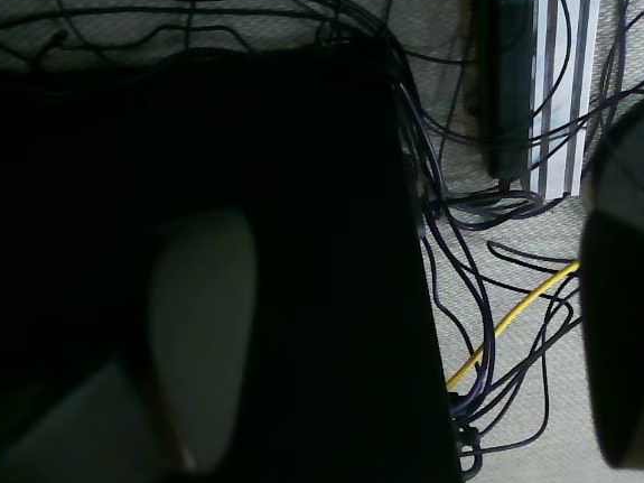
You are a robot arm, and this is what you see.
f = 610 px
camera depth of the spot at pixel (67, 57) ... 713 mm
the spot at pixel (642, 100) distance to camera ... 693 mm
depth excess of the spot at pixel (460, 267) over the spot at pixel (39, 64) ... 109 mm
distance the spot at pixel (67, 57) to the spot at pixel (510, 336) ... 681 mm
